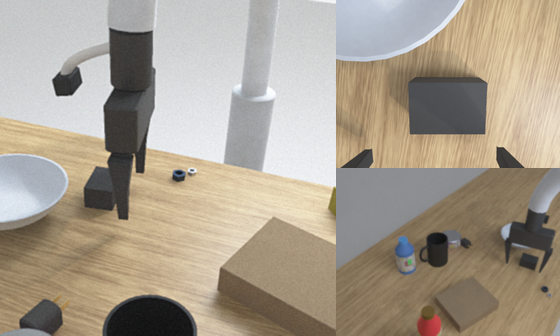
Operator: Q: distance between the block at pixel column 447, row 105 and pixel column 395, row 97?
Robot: 0.058m
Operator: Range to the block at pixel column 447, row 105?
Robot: 0.132m
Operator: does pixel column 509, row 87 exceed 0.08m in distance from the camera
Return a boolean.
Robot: true
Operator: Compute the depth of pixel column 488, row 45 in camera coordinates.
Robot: 0.157m
